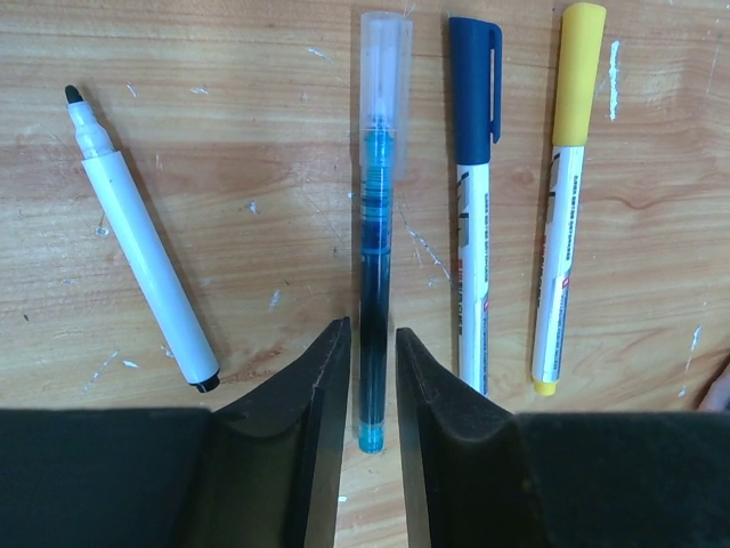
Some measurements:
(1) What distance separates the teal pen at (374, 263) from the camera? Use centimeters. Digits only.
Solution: 14
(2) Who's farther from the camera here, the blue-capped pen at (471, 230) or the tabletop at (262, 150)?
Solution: blue-capped pen
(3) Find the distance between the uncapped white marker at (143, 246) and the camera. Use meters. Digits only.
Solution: 0.11
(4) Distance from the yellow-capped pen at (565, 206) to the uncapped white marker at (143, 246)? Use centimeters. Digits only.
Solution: 13
